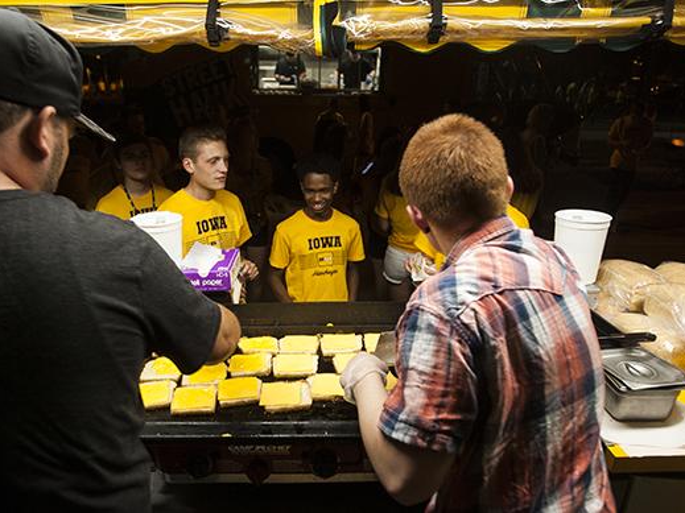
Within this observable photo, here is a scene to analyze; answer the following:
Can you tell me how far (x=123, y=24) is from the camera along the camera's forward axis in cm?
259

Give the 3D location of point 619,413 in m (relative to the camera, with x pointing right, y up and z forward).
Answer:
(1.16, -0.66, 2.20)

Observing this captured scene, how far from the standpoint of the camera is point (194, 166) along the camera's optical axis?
3.50 m

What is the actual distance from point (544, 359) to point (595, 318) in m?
1.69

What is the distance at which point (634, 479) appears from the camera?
214 centimetres

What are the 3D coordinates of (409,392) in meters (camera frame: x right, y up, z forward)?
(0.17, -0.34, 1.28)

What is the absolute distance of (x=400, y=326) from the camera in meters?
1.35

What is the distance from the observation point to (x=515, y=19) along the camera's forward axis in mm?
2669

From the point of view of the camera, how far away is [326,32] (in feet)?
8.62

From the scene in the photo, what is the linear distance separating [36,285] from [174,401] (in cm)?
133

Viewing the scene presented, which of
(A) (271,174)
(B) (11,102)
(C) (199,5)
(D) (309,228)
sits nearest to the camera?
(B) (11,102)

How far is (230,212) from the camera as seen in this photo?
3700 millimetres

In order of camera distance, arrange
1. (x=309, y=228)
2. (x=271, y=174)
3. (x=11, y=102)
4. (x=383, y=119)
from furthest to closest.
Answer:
(x=383, y=119)
(x=271, y=174)
(x=309, y=228)
(x=11, y=102)

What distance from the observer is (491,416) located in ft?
4.39

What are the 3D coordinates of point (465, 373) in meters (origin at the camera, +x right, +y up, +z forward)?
(0.30, -0.29, 1.25)

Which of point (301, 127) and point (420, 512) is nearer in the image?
point (420, 512)

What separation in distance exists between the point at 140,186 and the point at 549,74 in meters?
7.25

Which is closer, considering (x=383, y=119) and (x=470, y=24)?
(x=470, y=24)

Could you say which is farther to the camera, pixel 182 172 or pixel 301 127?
pixel 301 127

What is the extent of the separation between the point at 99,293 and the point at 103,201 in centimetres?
300

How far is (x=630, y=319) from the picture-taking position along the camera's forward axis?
2.82 metres

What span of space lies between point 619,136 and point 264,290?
626 cm

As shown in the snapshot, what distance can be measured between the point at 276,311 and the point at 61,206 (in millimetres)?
1907
